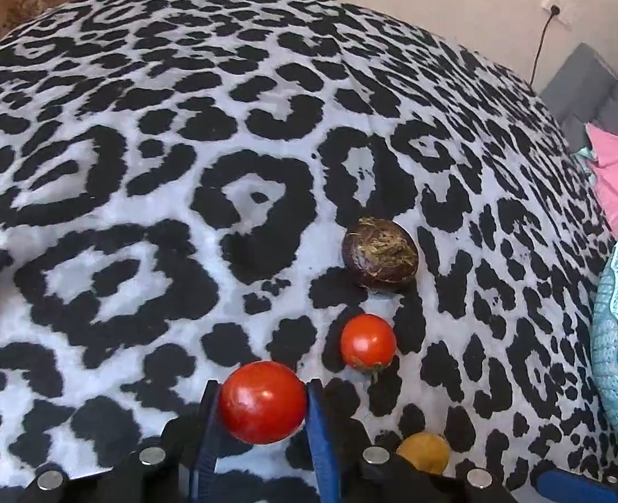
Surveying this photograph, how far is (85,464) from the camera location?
4.14 inches

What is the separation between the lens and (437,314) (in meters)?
0.193

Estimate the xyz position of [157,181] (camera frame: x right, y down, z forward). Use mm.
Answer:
(-81, -40, 173)

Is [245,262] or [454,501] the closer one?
[454,501]

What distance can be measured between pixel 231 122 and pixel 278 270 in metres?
0.100

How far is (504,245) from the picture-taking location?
0.238 metres

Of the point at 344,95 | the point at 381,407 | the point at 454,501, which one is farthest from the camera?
the point at 344,95

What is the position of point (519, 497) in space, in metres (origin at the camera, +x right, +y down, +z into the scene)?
(0.151, 0.154, 0.157)

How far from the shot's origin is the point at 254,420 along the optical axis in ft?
0.319

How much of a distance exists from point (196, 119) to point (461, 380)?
22.3 cm

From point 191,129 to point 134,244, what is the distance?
0.082 meters

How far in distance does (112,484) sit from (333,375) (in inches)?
4.68

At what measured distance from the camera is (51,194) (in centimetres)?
14.4

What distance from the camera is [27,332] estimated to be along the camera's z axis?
12.0cm

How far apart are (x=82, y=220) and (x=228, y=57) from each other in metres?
0.172

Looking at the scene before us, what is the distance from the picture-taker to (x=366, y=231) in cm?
18.0

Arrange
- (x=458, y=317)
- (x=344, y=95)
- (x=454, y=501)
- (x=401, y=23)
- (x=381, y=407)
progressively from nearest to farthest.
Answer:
(x=454, y=501)
(x=381, y=407)
(x=458, y=317)
(x=344, y=95)
(x=401, y=23)

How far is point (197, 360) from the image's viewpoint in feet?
0.469

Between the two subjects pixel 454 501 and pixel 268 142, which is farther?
pixel 268 142

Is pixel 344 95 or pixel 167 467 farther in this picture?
pixel 344 95

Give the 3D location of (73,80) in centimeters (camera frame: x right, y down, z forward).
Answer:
(-16.5, -13.5, 19.0)

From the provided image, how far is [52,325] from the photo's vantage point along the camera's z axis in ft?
0.413

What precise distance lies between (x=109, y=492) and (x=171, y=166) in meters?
0.166
